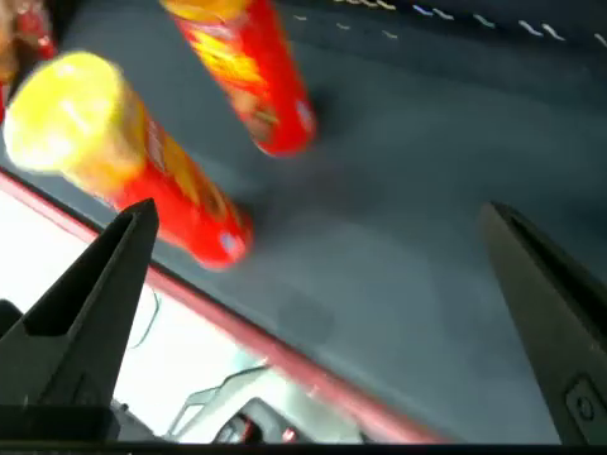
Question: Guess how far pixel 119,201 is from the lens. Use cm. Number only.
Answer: 24.7

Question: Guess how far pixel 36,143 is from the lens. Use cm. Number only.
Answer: 20.8

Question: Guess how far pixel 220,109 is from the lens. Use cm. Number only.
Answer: 46.8

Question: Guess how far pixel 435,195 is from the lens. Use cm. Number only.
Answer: 36.6

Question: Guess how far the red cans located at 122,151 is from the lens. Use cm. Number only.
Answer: 21.8

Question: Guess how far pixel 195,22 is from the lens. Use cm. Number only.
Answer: 26.8

